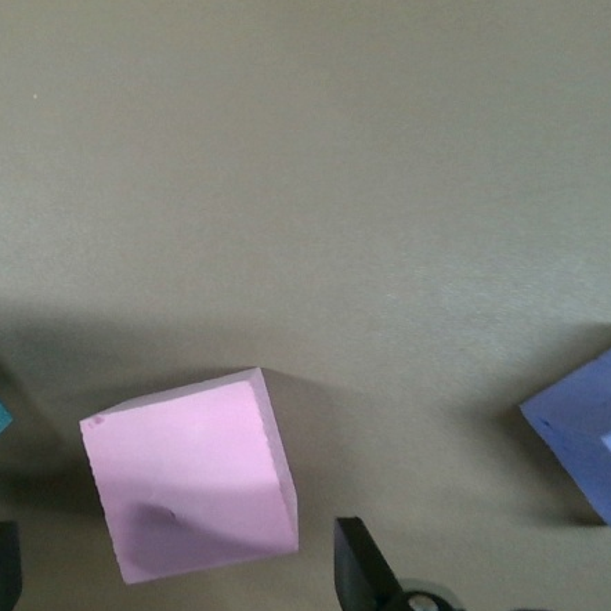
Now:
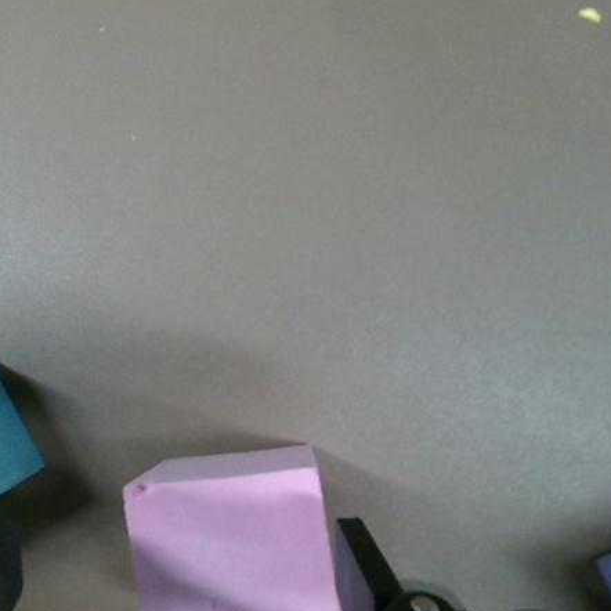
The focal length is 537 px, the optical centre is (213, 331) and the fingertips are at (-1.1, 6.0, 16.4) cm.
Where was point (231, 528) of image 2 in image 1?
[179, 444]
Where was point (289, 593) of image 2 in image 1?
[239, 495]
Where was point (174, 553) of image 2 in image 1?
[132, 473]
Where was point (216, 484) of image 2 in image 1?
[163, 408]
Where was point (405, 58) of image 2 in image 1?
out of view
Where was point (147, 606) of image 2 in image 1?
[115, 524]
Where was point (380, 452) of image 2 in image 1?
[315, 350]
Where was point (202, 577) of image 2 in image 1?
[159, 490]
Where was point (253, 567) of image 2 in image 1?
[204, 476]
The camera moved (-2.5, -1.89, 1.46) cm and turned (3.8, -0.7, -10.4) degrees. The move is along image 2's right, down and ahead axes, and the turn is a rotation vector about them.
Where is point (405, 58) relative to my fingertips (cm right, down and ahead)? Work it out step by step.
Same point in image 1: out of view, so can't triangulate
Depth by eye ≈ 23.3 cm
Right of the camera ≈ 8.5 cm
Down from the camera ≈ -12.0 cm
Offset = (right, down, depth) - fingertips = (8.5, -12.0, 23.3) - (-1.1, 6.0, 16.4) = (9.6, -18.0, 6.9) cm
Between the fingers? no
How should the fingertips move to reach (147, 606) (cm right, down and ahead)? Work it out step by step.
Same point in image 1: (115, 524)
Lens distortion: small
Corrected for the turn = (115, 524) rotated by (-3.8, 0.7, 10.4) degrees = (82, 543)
Parallax in x = 82 - 147 = -65 px
Pixels from centre = 82 - 213 = -131 px
Depth = (focal length × move right - pixels from centre × move ahead) / parallax = (537 × (-2.5) - (-131) × 1.46) / (-65) = (-1342.5 - (-191.26)) / (-65) = -1151.24 / (-65) = 17.7 cm
Right of the camera = (x - centre x) × depth / focal length = (147 - 213) × 17.7 / 537 = -2.2 cm
Down from the camera = (y - centre y) × depth / focal length = (606 - 331) × 17.7 / 537 = 9.1 cm
Offset = (right, down, depth) - fingertips = (-2.2, 9.1, 17.7) - (-1.1, 6.0, 16.4) = (-1.1, 3.1, 1.3) cm
Between the fingers? no
